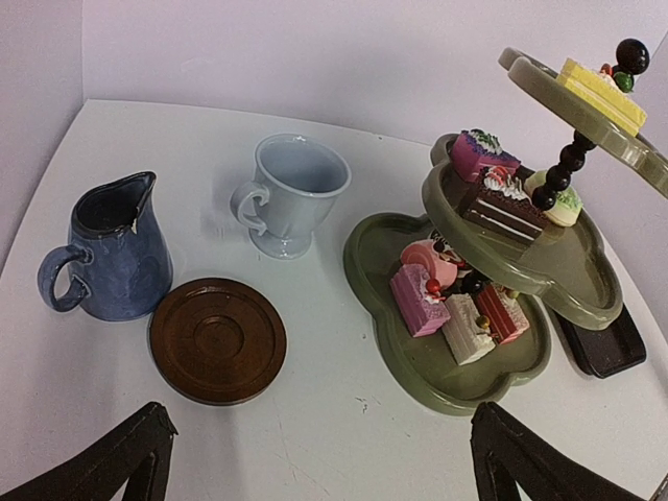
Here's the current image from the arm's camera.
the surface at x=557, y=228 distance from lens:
304mm
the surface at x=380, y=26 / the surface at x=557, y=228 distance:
375mm
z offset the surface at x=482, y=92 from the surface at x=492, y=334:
263mm
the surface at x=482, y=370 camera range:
327mm
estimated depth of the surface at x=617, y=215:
705mm
